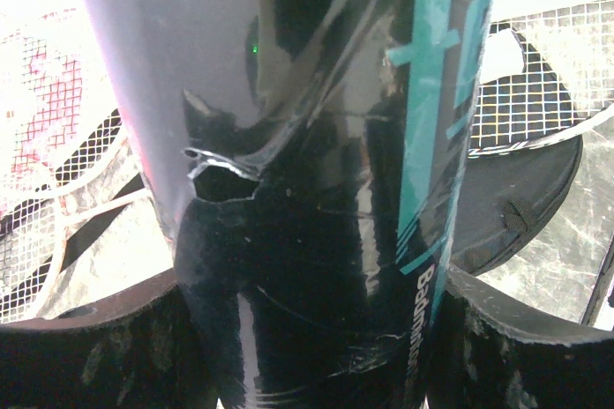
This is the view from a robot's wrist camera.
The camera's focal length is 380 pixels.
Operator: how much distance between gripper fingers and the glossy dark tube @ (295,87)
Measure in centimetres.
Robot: Close to 10.3 centimetres.
